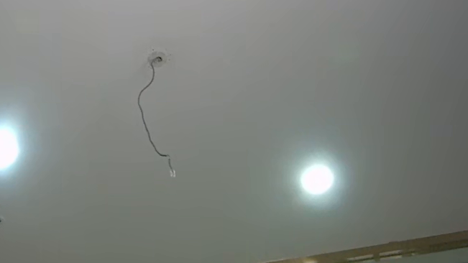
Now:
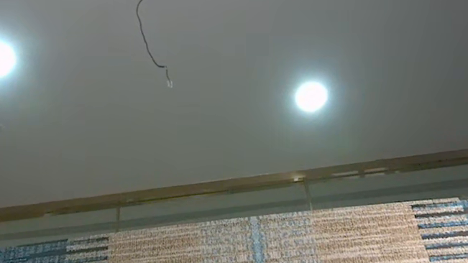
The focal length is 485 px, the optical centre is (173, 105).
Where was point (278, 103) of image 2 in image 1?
[284, 187]
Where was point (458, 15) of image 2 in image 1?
[456, 93]
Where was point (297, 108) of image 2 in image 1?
[303, 192]
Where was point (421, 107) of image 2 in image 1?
[430, 186]
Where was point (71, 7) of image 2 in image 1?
[74, 99]
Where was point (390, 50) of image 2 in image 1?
[393, 130]
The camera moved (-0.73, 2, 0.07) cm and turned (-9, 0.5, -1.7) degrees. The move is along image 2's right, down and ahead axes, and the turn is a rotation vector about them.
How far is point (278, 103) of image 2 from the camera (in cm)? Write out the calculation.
Same point in image 1: (284, 187)
Lens distortion: small, but non-square pixels can throw off triangulation
Depth by eye: about 226.9 cm
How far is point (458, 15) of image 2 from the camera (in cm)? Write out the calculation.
Same point in image 1: (456, 93)
Lens distortion: small, but non-square pixels can throw off triangulation
Depth by eye: about 189.9 cm
